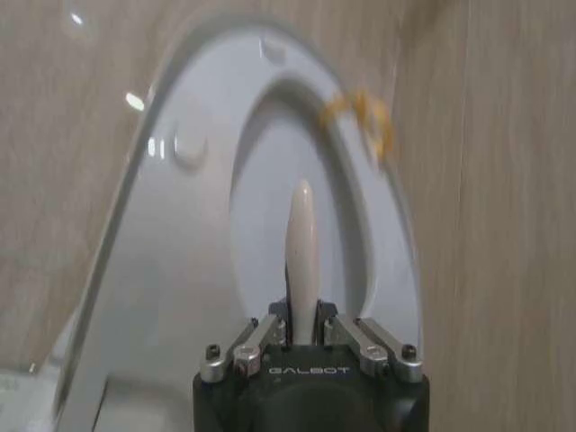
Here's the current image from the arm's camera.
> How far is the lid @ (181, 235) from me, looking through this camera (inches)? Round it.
10 in
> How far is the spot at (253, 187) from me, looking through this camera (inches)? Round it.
15 in
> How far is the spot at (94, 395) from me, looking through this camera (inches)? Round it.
9 in
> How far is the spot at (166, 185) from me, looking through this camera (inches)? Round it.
10 in
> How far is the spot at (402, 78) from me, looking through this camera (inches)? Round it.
40 in
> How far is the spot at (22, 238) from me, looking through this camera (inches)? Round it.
19 in
